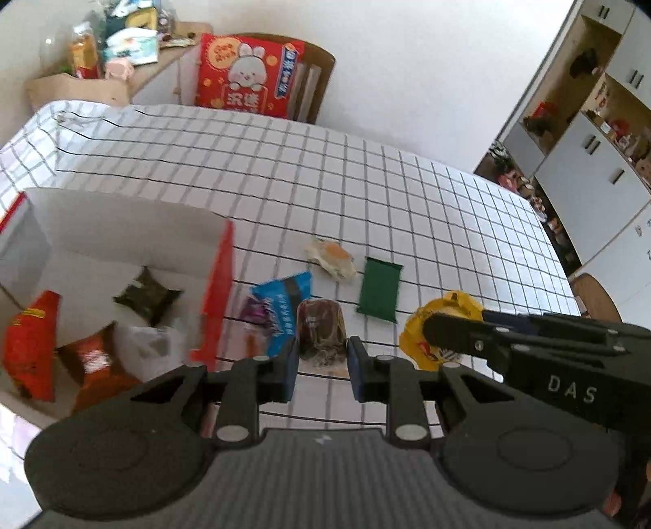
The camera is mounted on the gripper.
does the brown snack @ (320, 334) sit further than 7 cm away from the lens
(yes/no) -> Yes
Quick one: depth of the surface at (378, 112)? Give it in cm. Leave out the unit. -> 110.7
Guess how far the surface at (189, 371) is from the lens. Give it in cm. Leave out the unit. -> 8.7
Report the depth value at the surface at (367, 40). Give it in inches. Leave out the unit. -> 33.6
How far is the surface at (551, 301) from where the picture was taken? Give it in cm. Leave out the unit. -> 46.0
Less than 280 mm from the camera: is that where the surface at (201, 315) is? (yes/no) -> Yes
